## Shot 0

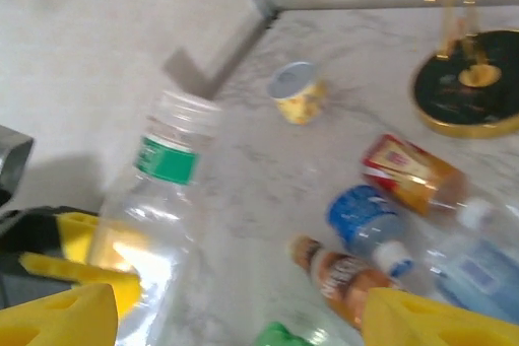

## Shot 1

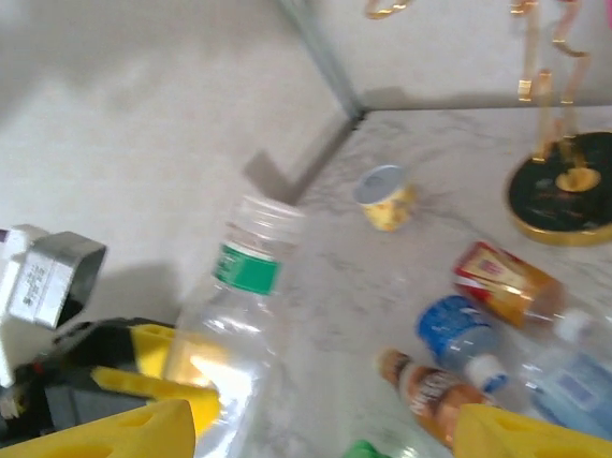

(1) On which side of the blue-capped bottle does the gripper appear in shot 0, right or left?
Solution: Left
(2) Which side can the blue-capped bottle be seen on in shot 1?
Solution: Right
